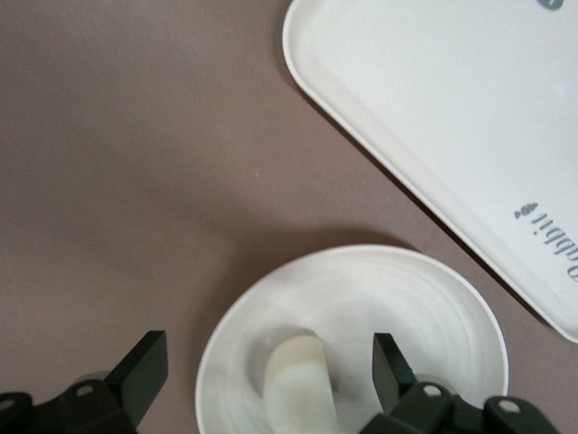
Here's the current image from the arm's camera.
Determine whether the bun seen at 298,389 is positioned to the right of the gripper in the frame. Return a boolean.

True

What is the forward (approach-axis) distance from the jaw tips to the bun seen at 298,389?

32 mm.

